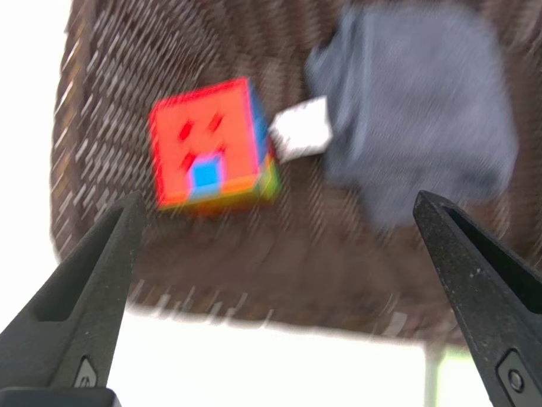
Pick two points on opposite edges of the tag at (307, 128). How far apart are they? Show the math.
Actual size ≈ 3.6 cm
Edges: (271, 137), (329, 123)
Size in pixels = √((329 - 271)² + (137 - 123)²) = 60 px
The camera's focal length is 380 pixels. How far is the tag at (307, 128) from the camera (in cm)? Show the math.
Depth = focal length · actual size / size in pixels = 380 · 3.6 / 60 = 22.8 cm
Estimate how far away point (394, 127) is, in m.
0.21
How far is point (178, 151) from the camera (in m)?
0.21
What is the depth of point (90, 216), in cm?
19.7
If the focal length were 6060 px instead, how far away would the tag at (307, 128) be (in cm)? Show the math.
Depth = focal length · actual size / size in pixels = 6060 · 3.6 / 60 = 363.6 cm
